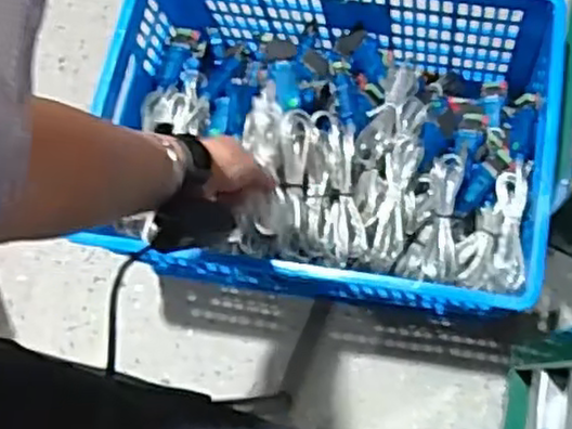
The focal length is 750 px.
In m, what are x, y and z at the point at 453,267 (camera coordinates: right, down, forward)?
(0.186, 0.059, 0.823)

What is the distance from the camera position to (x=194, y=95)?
0.88 metres

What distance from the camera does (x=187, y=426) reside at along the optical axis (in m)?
0.48

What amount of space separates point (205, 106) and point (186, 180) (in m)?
0.30

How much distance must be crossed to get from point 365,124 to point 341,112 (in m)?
0.04

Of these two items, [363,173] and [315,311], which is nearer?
[363,173]

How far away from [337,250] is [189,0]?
1.245 feet

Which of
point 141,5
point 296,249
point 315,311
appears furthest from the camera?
point 315,311

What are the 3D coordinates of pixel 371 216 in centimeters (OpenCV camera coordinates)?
(9.3, 0.1, 81.1)

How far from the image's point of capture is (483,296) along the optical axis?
69.6cm

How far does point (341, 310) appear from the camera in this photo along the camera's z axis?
1.00 meters

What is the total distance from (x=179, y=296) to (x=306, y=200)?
30.1 centimetres

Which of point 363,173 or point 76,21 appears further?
point 76,21

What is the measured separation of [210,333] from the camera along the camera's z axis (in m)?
1.01

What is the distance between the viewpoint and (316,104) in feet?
2.69

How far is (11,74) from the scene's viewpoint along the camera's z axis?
0.39 m

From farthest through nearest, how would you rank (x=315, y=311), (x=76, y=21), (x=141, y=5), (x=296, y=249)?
(x=76, y=21) > (x=315, y=311) > (x=141, y=5) > (x=296, y=249)

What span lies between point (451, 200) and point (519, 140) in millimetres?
103

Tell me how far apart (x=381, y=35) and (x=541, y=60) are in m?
0.21

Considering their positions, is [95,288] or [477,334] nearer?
[477,334]

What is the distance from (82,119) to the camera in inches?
19.45

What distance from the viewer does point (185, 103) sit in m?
0.88

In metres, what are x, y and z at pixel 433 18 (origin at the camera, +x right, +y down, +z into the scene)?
(0.174, -0.231, 0.850)
